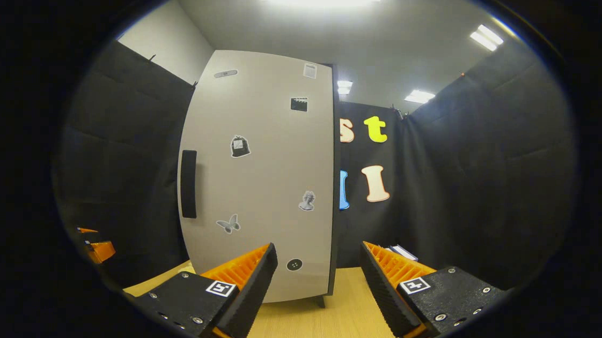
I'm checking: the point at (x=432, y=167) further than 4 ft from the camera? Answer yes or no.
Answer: No
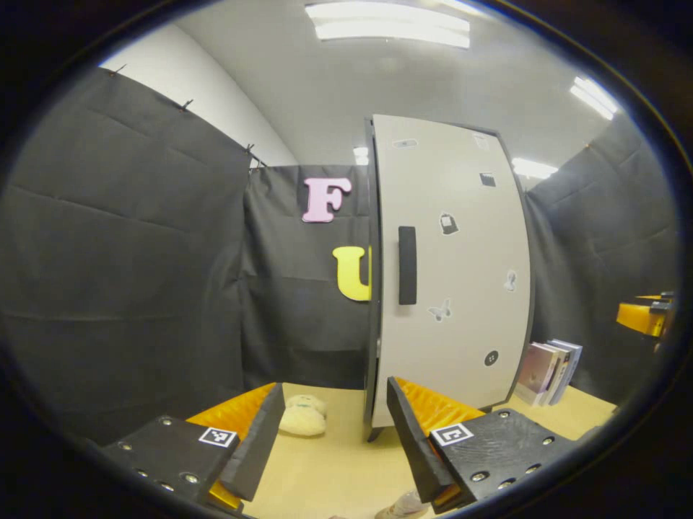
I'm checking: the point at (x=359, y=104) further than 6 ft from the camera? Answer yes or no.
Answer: Yes
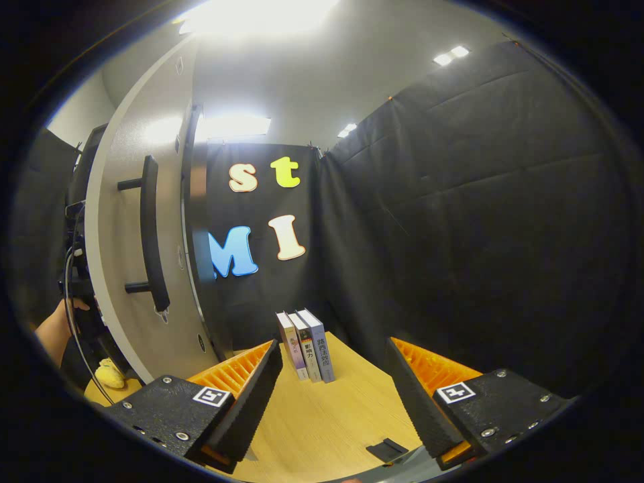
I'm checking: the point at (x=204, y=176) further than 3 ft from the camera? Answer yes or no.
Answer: No
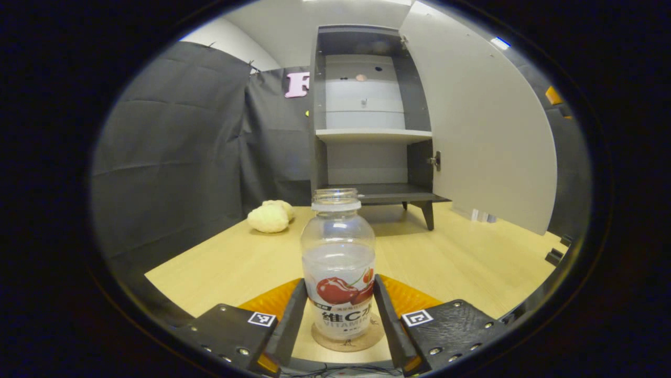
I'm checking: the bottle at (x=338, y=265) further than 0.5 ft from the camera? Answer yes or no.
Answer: No
